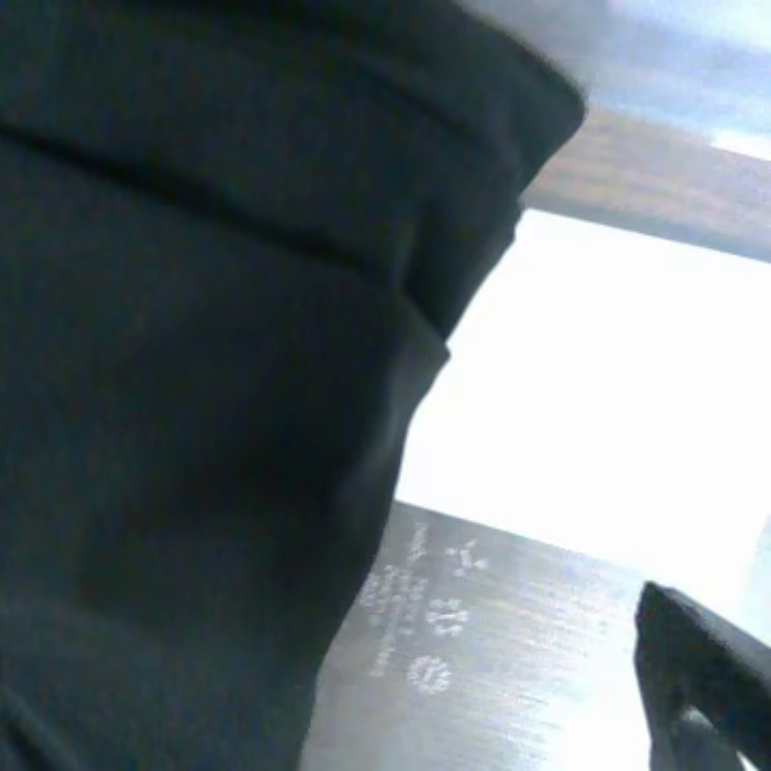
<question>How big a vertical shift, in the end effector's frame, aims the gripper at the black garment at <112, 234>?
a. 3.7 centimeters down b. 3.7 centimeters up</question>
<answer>b.</answer>
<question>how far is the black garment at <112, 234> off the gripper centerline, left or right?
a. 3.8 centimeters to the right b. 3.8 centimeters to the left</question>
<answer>b.</answer>
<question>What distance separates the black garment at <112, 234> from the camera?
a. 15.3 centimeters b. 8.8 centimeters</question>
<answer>a.</answer>
